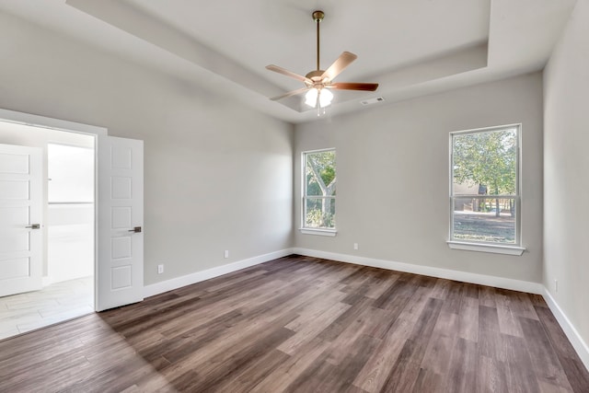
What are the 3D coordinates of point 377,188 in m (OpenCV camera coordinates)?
(1.57, -0.16, 4.96)

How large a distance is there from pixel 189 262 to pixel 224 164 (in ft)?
5.62

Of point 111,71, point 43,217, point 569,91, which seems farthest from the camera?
point 43,217

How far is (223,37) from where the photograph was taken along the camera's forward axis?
3.28 metres

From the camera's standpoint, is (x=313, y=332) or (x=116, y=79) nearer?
(x=313, y=332)

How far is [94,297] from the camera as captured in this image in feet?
10.4

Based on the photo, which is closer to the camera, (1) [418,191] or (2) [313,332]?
(2) [313,332]

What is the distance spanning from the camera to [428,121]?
14.5 ft

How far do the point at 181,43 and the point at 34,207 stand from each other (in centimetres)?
321

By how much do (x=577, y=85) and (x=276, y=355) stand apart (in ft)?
11.6

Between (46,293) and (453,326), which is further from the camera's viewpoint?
(46,293)

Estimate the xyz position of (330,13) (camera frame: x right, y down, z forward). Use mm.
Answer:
(391, -1969, 2830)

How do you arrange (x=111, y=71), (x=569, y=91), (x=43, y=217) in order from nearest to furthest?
(x=569, y=91)
(x=111, y=71)
(x=43, y=217)

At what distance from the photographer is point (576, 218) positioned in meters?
2.37

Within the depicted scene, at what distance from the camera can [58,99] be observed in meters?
2.83

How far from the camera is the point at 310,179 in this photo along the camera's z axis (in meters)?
6.06

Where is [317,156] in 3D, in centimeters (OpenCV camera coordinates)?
(51, -89, 595)

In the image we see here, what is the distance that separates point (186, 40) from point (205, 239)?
2.84 meters

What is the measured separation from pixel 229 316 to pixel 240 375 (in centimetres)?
104

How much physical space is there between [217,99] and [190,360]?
3.75 meters

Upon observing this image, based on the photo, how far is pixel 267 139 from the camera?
545cm

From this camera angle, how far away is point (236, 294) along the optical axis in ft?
11.9

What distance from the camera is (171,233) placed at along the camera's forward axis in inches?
152
